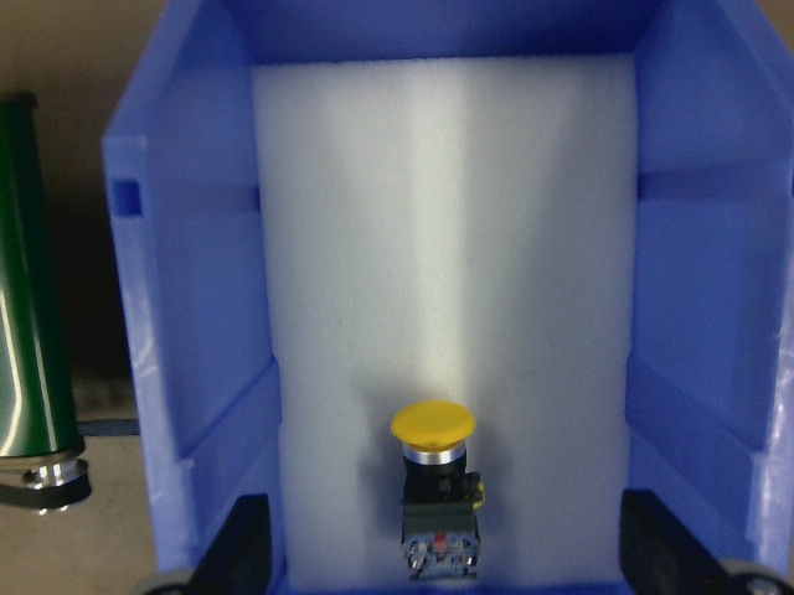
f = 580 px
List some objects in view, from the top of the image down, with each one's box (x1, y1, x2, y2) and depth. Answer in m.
1. blue plastic bin: [104, 0, 794, 593], 0.205 m
2. green metal cylinder: [0, 94, 83, 466], 0.250 m

